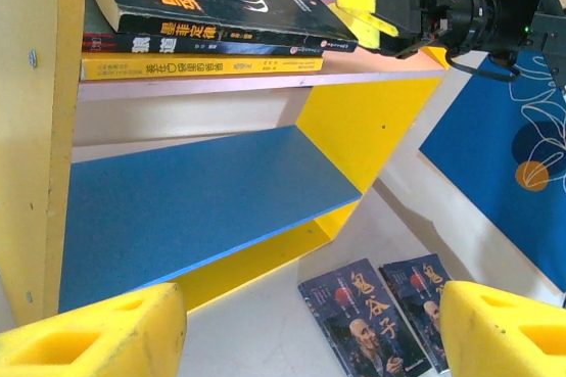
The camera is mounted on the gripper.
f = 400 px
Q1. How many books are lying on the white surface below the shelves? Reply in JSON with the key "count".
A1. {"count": 2}

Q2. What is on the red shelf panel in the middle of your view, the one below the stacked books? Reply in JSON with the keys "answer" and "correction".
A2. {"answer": "nothing, it is empty", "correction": "the shelf panel below the stacked books is blue, not red"}

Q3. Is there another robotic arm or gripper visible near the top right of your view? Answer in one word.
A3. Yes

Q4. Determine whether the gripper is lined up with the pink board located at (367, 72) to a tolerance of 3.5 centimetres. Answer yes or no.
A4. no

